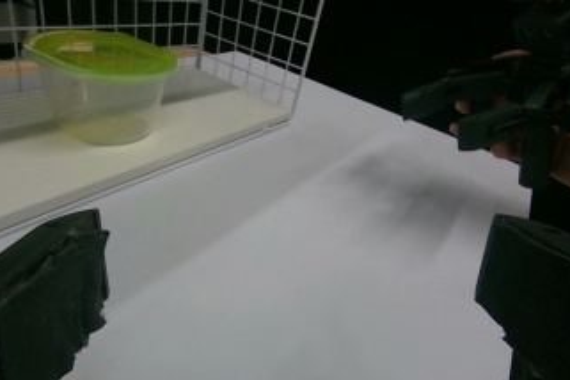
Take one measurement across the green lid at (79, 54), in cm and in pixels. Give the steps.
Real span ≈ 10.6 cm
Endpoints: (25, 52), (175, 60)
Span in the image = √((175 − 25)² + (60 − 52)²) = 150 px
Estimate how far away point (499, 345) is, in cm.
23.6
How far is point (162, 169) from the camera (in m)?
0.311
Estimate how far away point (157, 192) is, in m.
0.290
